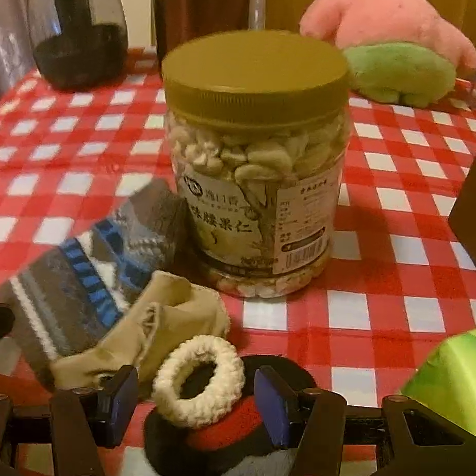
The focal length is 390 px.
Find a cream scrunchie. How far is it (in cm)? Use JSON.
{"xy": [203, 410], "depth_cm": 17.1}
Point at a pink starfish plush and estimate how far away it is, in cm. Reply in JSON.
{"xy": [404, 54], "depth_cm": 31.3}
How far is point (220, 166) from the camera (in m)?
0.17
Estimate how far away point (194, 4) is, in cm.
32.8
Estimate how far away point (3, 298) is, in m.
0.23
